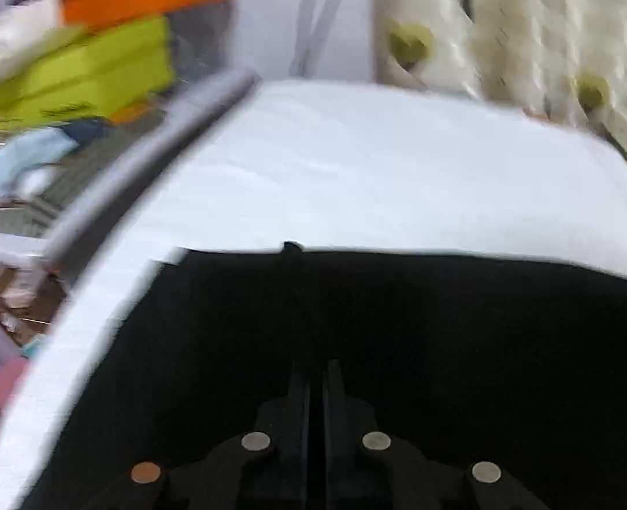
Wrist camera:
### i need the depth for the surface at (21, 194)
Approx. 23.3 cm

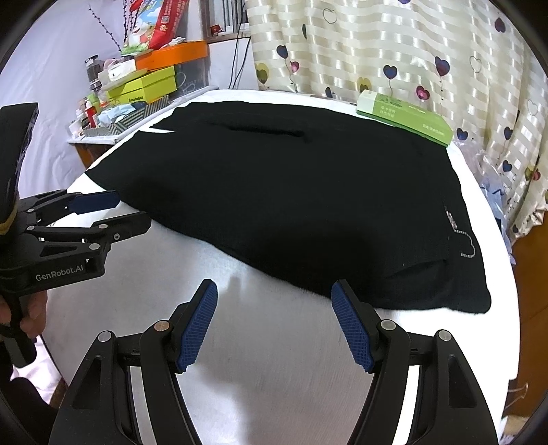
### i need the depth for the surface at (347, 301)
Approx. 9.2 cm

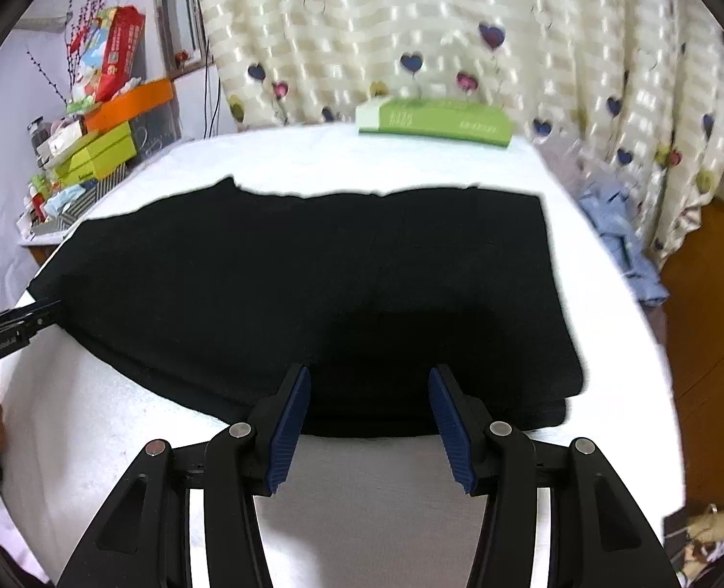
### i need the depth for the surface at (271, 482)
Approx. 6.3 cm

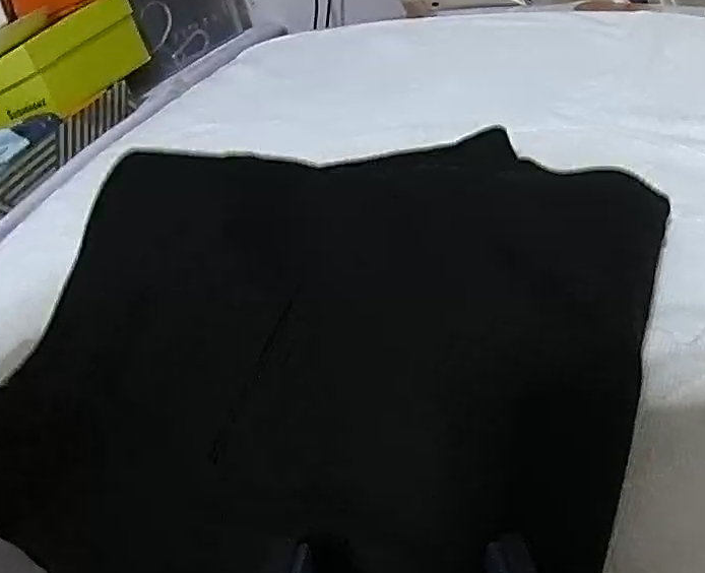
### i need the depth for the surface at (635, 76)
Approx. 32.2 cm

